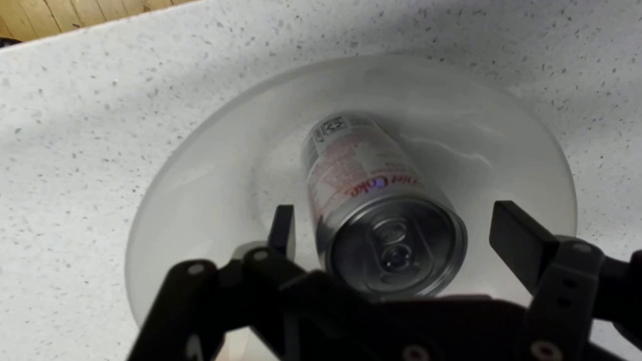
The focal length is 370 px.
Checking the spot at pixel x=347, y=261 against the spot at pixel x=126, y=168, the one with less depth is the spot at pixel x=347, y=261.
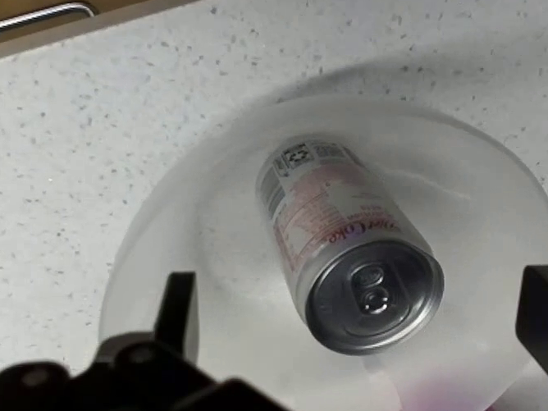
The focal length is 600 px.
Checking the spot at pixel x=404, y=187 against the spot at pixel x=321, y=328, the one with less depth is the spot at pixel x=321, y=328.
